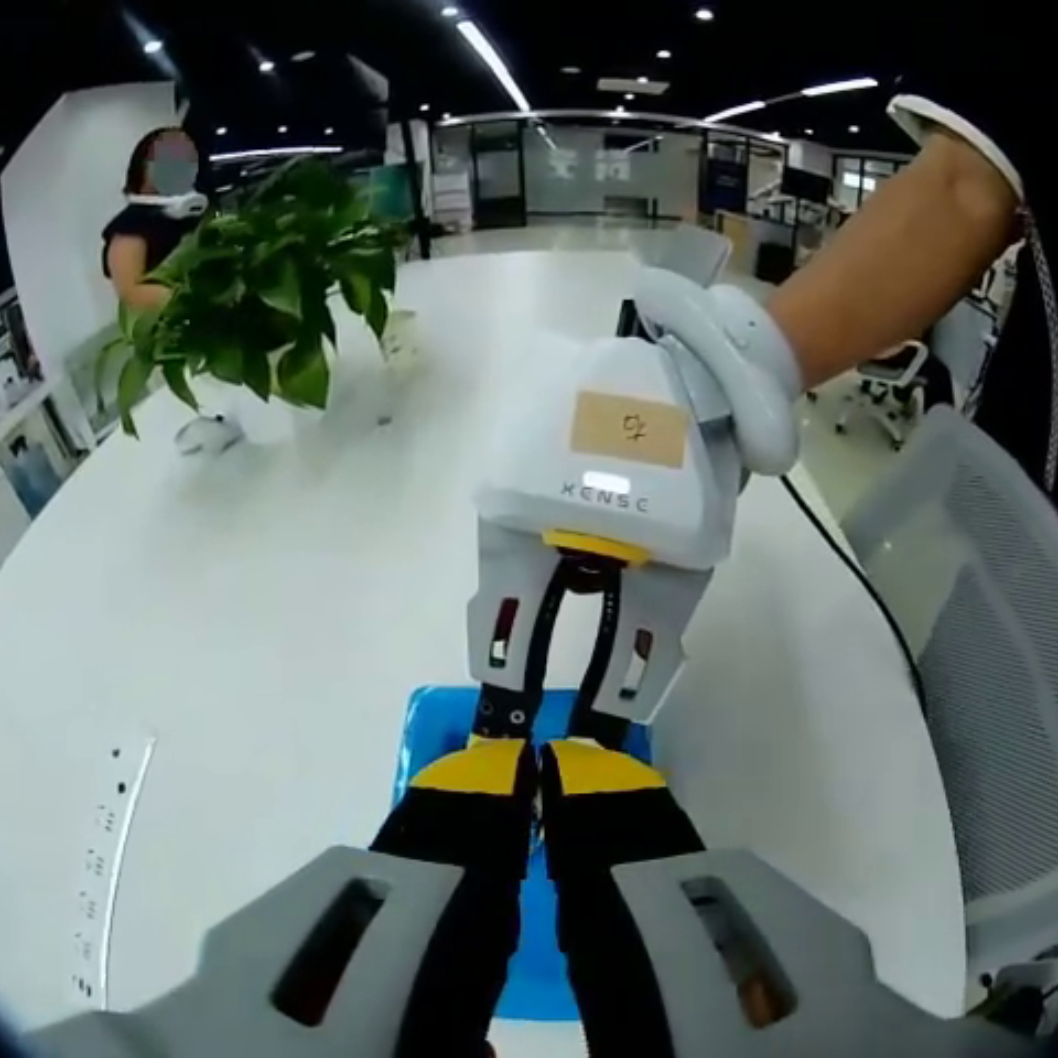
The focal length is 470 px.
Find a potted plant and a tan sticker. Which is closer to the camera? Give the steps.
Potted plant: pixel (252, 276), depth ≈ 32.5 cm
Tan sticker: pixel (624, 428), depth ≈ 10.6 cm
Comparison: 10.6 < 32.5
Answer: tan sticker
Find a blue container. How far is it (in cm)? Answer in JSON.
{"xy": [448, 721], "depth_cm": 24.2}
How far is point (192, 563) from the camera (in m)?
0.38
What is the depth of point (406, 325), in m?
0.62
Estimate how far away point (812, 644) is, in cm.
29.0
